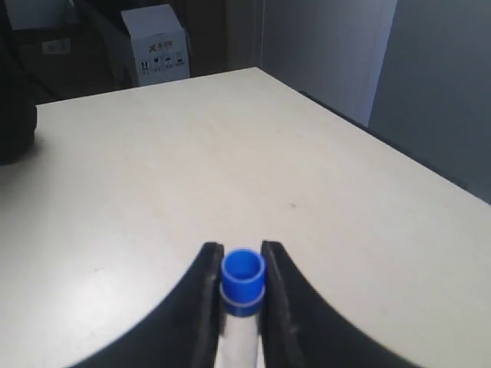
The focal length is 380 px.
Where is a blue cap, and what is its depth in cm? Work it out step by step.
Location: (242, 266)
Edges: (242, 315), (244, 249)
Span in the image = sqrt((244 - 242)^2 + (315 - 249)^2) = 66 px
Real span: about 1.7 cm
Distance = focal length * real span / span in the image = 380 * 1.7 / 66 = 9.8 cm
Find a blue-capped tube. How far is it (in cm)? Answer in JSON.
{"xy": [242, 289], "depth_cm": 9.5}
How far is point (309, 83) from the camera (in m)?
1.250
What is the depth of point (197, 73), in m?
1.717
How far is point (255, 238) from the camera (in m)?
0.382
